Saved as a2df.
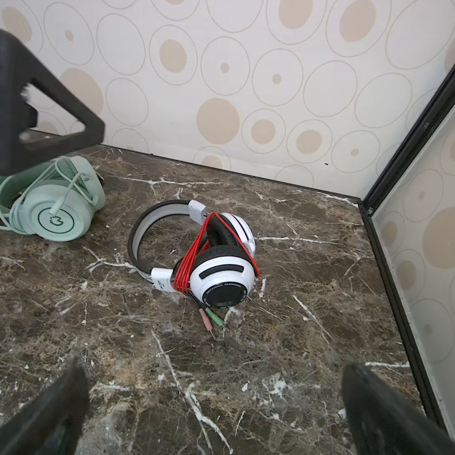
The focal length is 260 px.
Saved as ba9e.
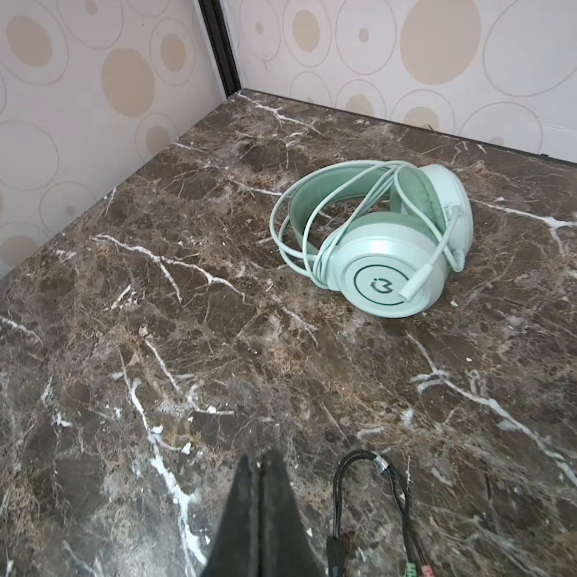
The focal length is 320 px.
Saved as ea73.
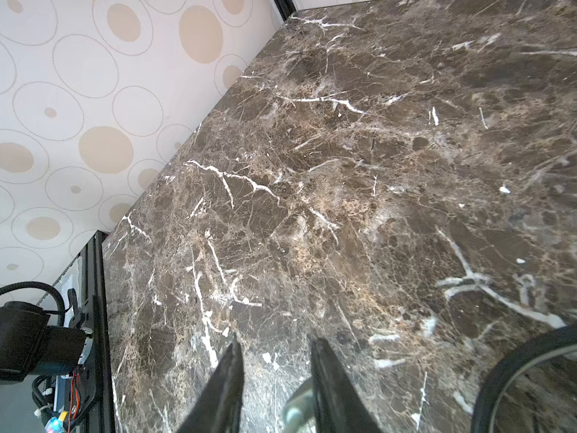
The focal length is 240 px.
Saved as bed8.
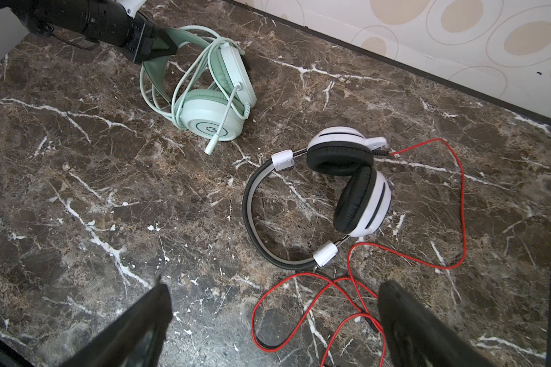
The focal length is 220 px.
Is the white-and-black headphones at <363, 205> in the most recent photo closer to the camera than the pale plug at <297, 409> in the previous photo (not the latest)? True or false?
False

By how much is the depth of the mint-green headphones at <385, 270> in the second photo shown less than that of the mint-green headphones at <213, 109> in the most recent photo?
2.3in

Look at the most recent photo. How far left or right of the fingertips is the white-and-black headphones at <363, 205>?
Right by 4.5in

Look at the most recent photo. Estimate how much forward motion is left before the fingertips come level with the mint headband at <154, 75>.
About 14.4in

